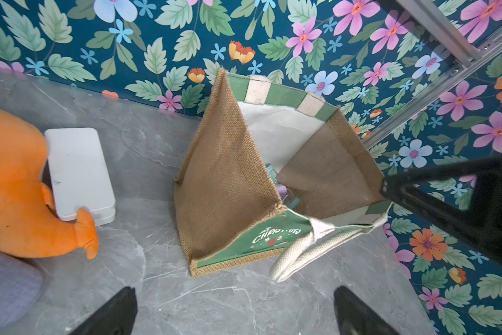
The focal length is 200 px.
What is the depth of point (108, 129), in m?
0.402
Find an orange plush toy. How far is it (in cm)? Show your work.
Location: (6, 217)
Edge pixels: (28, 123), (28, 257)
Apparent size = 257 - 123 = 134 px
Physical size ~ 16.1 cm
Distance from the camera = focal length * physical size / apparent size = 200 * 16.1 / 134 = 24.0 cm
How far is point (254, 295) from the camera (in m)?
0.370
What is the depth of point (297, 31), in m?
0.434
